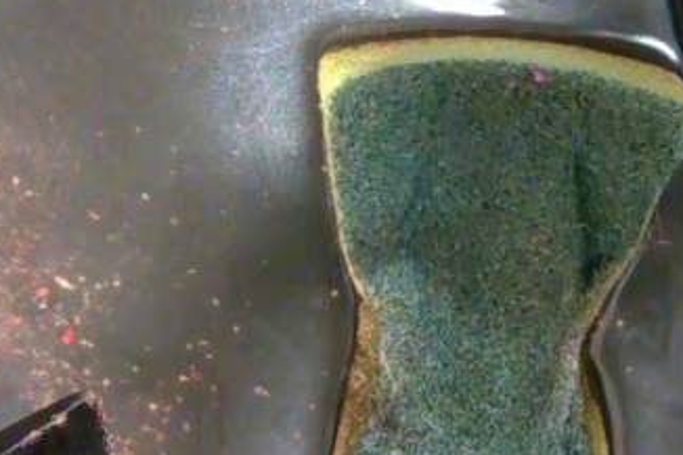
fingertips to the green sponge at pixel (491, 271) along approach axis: 0.019 m
